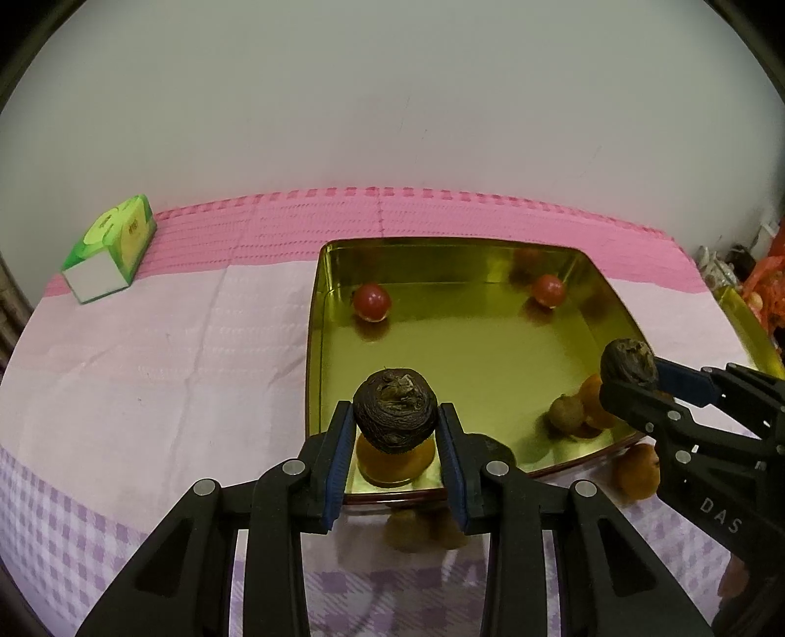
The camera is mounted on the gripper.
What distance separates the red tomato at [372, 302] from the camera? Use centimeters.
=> 21.3
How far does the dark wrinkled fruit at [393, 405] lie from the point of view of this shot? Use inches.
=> 4.3
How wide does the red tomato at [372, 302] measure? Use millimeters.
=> 28
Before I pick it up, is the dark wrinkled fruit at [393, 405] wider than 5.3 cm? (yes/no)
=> No.
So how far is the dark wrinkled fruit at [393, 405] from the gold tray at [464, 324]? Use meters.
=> 0.140
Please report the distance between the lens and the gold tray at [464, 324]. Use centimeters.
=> 23.3
